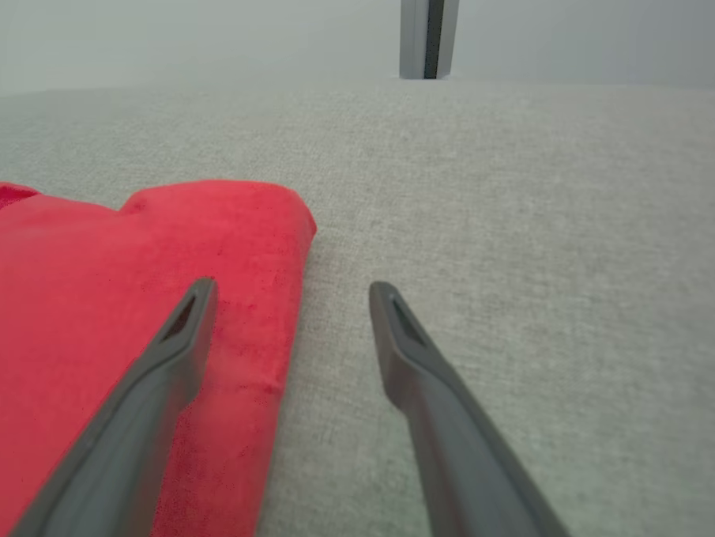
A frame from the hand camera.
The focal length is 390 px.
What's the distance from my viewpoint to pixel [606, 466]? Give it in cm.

10.8 cm.

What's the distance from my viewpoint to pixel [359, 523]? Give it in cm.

9.9 cm.

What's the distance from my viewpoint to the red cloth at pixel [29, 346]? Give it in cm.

9.6 cm.

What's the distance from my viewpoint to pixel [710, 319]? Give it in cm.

13.8 cm.

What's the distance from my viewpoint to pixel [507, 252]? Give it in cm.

16.1 cm.

